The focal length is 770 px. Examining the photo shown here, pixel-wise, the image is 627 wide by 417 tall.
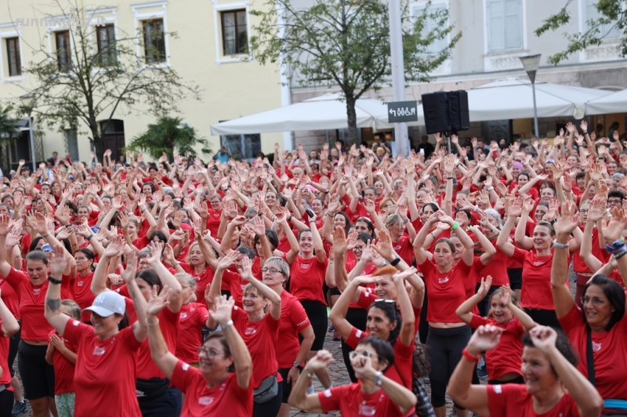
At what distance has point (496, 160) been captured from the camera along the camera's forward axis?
575 inches

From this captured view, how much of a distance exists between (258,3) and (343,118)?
31.1 feet

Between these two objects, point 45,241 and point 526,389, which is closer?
point 526,389

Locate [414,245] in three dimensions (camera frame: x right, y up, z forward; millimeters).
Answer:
(936, -343, 7102)

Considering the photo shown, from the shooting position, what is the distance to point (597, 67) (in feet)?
84.7

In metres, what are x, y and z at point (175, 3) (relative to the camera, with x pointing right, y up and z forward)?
(-5.36, 7.94, 29.83)

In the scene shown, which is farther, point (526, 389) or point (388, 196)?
point (388, 196)

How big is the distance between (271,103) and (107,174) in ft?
38.7

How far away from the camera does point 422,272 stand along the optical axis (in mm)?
7047

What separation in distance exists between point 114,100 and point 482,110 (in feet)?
45.7

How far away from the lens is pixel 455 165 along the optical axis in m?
12.7

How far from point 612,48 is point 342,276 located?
73.8 ft

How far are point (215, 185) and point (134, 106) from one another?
17.3m

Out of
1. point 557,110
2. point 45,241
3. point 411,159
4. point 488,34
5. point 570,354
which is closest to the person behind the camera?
point 570,354

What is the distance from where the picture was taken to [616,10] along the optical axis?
20484 mm

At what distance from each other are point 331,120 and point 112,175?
708cm

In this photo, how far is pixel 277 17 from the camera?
2648 cm

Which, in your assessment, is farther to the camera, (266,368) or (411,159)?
(411,159)

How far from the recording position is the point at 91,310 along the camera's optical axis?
4.86 m

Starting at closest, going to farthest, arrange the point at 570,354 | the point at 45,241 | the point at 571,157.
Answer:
the point at 570,354, the point at 45,241, the point at 571,157

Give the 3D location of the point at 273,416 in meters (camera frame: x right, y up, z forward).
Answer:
(-0.30, -1.52, 5.64)

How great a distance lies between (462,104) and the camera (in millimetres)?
12430

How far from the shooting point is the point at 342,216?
877cm
